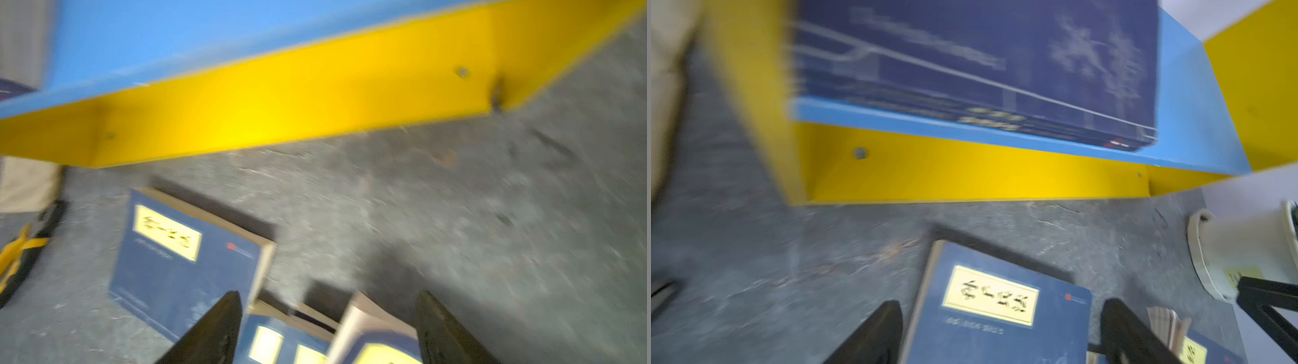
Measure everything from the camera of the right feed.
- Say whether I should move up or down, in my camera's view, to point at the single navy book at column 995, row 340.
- Head down to aim at the single navy book at column 995, row 340.
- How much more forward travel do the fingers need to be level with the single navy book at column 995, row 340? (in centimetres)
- The single navy book at column 995, row 340: 7.5 cm.
